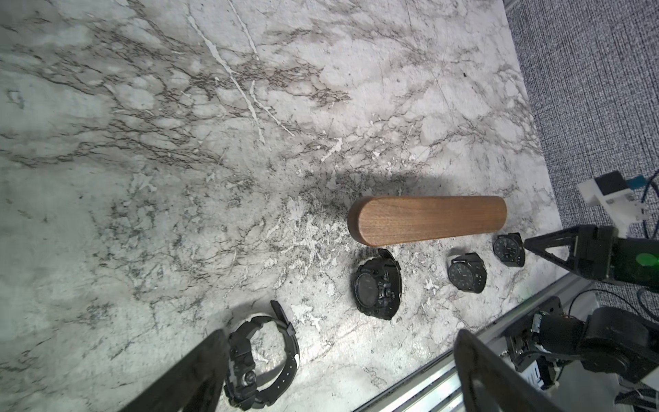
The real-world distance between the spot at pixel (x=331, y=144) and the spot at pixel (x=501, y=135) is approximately 17 inches.
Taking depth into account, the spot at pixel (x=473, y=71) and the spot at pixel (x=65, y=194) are 26 inches apart.
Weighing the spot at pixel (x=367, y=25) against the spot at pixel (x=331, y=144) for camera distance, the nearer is the spot at pixel (x=331, y=144).
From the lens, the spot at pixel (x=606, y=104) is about 21 inches away.
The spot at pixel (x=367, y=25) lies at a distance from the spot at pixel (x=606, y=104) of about 23 inches.
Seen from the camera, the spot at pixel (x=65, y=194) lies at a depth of 8 inches.
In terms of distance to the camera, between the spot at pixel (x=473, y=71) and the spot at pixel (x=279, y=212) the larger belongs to the spot at pixel (x=473, y=71).
